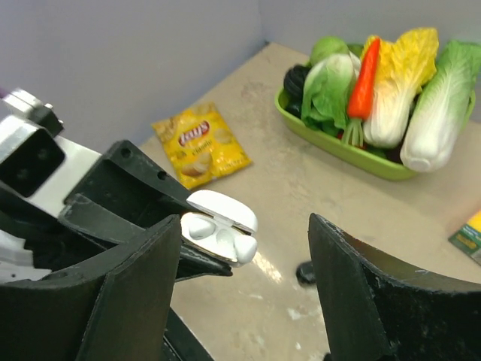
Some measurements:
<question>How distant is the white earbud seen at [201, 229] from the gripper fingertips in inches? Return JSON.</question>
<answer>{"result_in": 2}</answer>
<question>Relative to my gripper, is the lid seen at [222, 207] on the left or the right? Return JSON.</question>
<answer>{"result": "left"}</answer>
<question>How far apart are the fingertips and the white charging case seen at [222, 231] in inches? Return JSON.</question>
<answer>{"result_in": 2}</answer>
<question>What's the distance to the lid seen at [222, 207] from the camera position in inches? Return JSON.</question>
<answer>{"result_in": 8}</answer>
